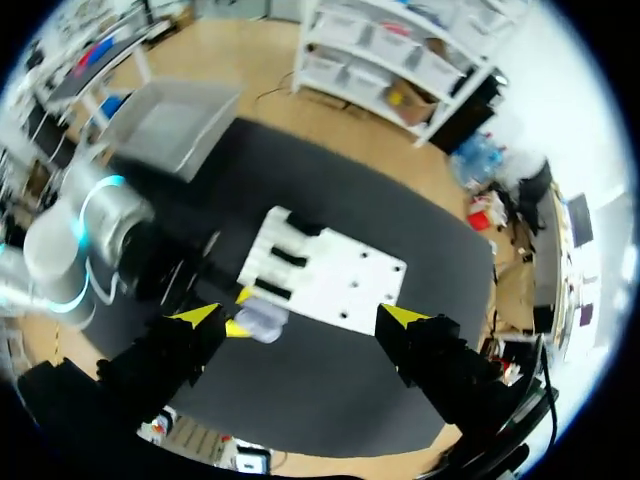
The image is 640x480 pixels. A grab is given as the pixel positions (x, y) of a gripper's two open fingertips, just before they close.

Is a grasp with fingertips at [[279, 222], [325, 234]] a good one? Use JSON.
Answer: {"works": true}

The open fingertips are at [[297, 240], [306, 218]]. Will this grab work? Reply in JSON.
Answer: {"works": true}

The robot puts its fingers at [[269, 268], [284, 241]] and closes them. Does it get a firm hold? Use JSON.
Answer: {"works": true}

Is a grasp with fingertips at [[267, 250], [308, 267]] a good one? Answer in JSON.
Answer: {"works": true}

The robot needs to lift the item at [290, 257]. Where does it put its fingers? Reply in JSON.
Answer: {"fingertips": [[283, 269], [291, 249]]}

